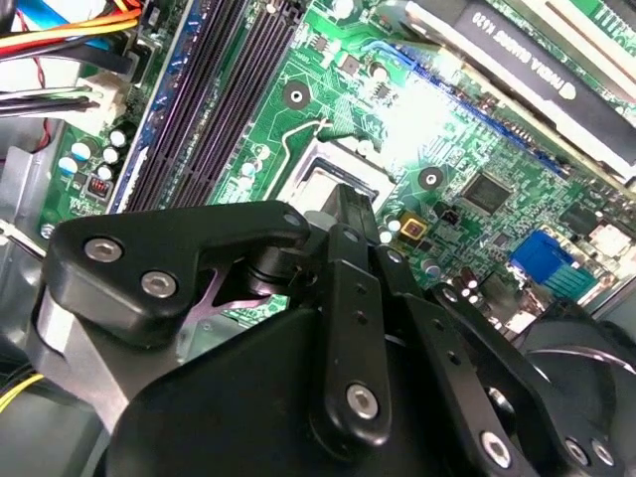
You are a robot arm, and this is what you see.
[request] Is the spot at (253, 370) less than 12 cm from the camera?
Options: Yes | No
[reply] Yes
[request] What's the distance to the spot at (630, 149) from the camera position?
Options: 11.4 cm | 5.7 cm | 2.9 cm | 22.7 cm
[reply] 11.4 cm
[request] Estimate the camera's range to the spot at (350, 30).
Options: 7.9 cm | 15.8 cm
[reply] 15.8 cm
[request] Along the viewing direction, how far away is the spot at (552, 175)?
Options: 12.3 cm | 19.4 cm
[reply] 19.4 cm
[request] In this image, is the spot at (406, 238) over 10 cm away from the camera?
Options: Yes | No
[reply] Yes
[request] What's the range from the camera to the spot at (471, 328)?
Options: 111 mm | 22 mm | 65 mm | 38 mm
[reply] 111 mm
